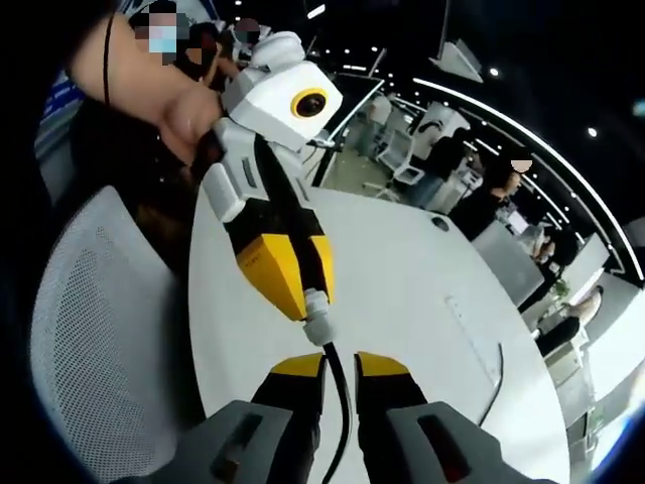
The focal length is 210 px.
### Is it more than 9 inches from the camera to the point at (358, 271)? (yes/no)
Yes

### Is it more than 10 inches from the camera to the point at (467, 343)? (yes/no)
Yes

### Quick one: the point at (183, 123) or the point at (406, 341), which is farther out from the camera? Answer in a sentence.
In terms of distance to the camera, between the point at (406, 341) and the point at (183, 123) the larger belongs to the point at (406, 341).

### How far is the point at (479, 358) from where the picture was taken in inches? Tell me briefly.
The camera depth at the point at (479, 358) is 15.6 inches.

### Work out how far the point at (280, 304) is from the camera's viewpoint. (Unit: inches) Answer in a sentence.
The camera is separated from the point at (280, 304) by 4.2 inches.

### Checking: how far is the point at (401, 294) from the point at (183, 123) in inches? Answer in a sentence.
A straight line from the point at (401, 294) to the point at (183, 123) would be 18.6 inches long.

### Estimate the true distance between the point at (406, 341) and the point at (467, 343). (Unit: inches) Answer in a sentence.
A straight line from the point at (406, 341) to the point at (467, 343) would be 8.5 inches long.

### What is the direct line distance between the point at (479, 358) and the point at (358, 271) in inches? Answer in a sentence.
Measured point to point, the point at (479, 358) and the point at (358, 271) are 15.7 inches apart.

